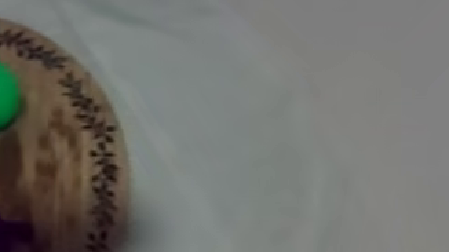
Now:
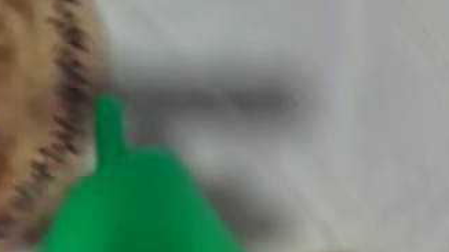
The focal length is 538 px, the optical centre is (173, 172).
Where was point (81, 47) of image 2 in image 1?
[115, 181]
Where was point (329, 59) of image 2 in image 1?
[293, 220]
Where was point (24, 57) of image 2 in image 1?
[66, 177]
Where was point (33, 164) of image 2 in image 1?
out of view
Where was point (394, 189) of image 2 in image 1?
out of view
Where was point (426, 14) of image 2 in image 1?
[369, 192]
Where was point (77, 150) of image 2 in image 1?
out of view
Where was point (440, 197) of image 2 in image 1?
out of view
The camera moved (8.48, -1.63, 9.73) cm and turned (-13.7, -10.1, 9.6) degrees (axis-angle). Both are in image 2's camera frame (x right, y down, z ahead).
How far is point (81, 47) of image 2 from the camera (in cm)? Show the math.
Match in image 1: (115, 181)
Lens distortion: small
Corrected for the turn = (115, 181) rotated by (13.7, 10.1, -9.6) degrees = (201, 53)
Shift in x = 201 − 81 = 120 px
Pixels from centre = 201 − 173 = 28 px
Depth = (focal length × move right − pixels from centre × move ahead) ÷ shift = (538 × 8.48 − 28 × 9.73) ÷ 120 = (4562.24 − 272.44) ÷ 120 = 4289.8 ÷ 120 = 35.7 cm
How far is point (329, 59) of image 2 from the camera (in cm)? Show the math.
Match in image 1: (293, 220)
Lens distortion: too large to triangulate
Depth by eye ≈ 38.4 cm
